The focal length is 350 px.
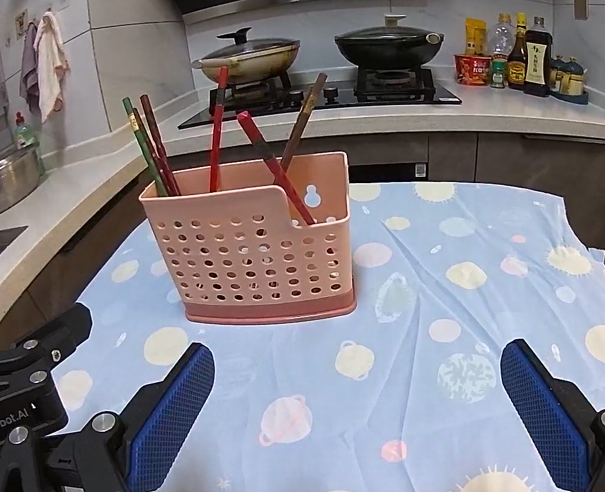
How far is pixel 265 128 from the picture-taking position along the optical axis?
0.779 meters

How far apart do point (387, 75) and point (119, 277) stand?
2.859 feet

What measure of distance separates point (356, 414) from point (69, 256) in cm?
57.8

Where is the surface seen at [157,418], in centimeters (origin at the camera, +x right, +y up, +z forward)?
(-3.8, -4.3, 7.8)

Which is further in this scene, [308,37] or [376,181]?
[308,37]

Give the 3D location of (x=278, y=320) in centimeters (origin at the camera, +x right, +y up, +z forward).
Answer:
(-2.4, -7.3, 34.8)

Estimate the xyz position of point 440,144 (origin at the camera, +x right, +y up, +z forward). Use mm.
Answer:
(312, 236, 751)

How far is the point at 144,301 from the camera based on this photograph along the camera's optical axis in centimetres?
40.3

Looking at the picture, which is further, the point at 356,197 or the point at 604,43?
the point at 604,43

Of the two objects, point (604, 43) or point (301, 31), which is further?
point (301, 31)

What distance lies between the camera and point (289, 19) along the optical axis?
1.117 metres

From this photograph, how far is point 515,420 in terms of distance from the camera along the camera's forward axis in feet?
0.700

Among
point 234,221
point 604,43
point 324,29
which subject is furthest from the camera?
point 324,29

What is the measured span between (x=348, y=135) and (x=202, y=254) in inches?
21.94

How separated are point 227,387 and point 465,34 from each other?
1.321 m

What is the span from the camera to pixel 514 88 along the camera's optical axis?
95.8cm

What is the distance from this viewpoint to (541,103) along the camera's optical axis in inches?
30.89

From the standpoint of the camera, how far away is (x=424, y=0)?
1.003 m

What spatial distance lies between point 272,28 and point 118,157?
75.0 centimetres

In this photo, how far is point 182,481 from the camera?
0.716 feet

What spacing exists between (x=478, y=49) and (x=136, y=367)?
1.348 metres

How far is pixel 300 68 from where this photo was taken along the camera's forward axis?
48.10 inches

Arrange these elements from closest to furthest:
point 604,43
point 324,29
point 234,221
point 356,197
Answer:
point 234,221
point 356,197
point 604,43
point 324,29
